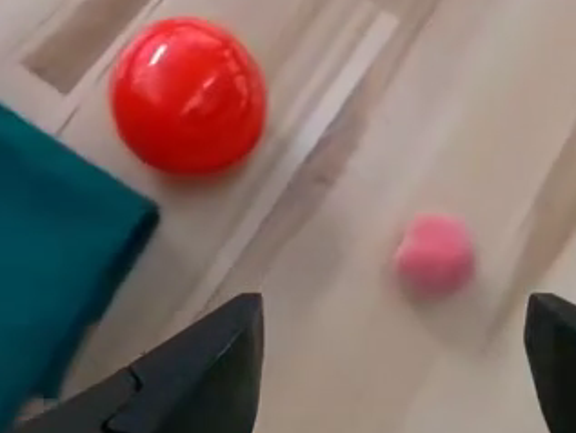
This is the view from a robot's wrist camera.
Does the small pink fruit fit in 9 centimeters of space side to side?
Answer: yes
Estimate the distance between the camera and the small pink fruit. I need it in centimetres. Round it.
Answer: 25 centimeters
